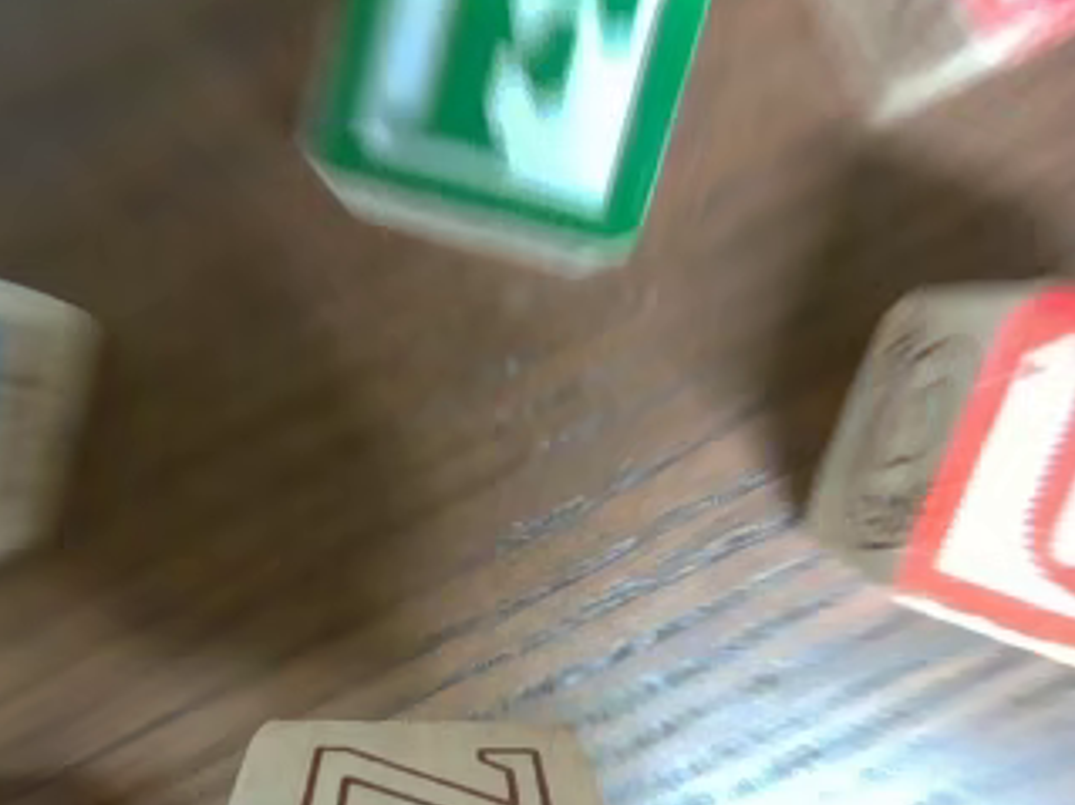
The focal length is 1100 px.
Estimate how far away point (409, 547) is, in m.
0.13
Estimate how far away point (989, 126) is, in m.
0.12
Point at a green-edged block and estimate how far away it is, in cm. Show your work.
Position in the image: (503, 75)
Edges: (345, 8), (677, 95)
Size in the image = √((677 - 345)² + (95 - 8)²) = 343 px
True size ≈ 3.0 cm
Depth = focal length · true size / size in the image = 1100 · 3.0 / 343 = 9.6 cm
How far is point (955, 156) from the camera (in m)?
0.12
